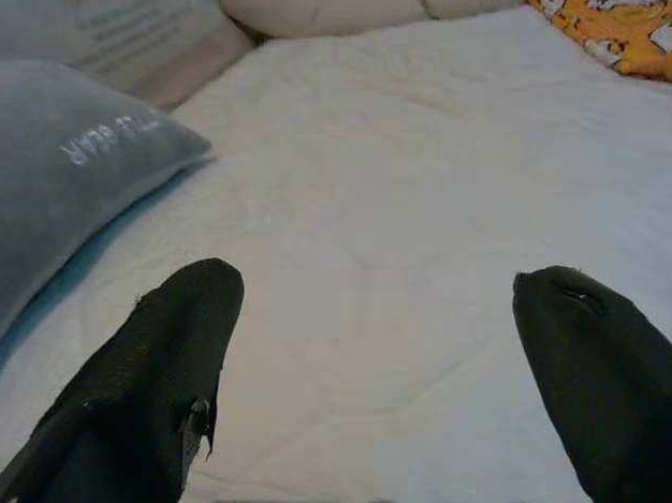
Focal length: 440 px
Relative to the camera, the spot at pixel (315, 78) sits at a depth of 850 mm.
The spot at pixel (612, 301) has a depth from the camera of 76 mm.
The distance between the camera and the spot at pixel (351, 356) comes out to 312 mm.
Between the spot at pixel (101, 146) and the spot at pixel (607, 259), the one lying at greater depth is the spot at pixel (101, 146).
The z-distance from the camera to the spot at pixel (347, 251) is 407 mm.
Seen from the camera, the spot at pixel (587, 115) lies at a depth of 554 mm.
